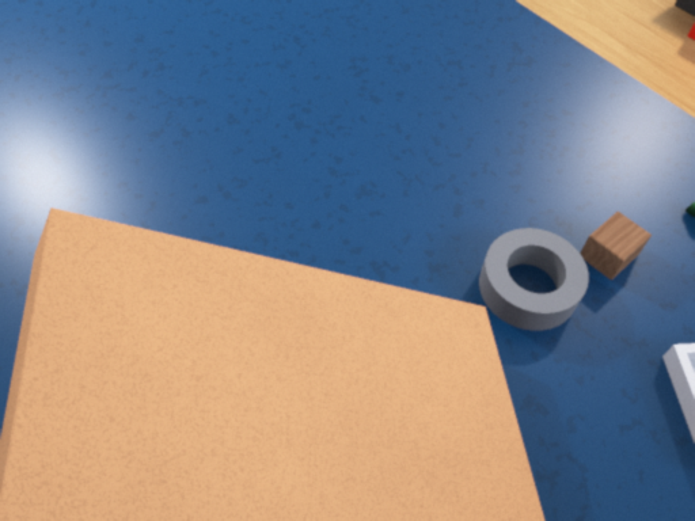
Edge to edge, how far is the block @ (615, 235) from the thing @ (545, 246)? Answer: 1.2 centimetres
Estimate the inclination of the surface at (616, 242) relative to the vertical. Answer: 90 deg
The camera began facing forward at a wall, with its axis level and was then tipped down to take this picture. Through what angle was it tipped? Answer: 56 deg
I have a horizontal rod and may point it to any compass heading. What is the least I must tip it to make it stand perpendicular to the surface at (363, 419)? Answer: 59 deg
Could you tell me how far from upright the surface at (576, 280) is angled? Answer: 90 deg
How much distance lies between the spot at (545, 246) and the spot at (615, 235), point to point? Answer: 4.1 centimetres
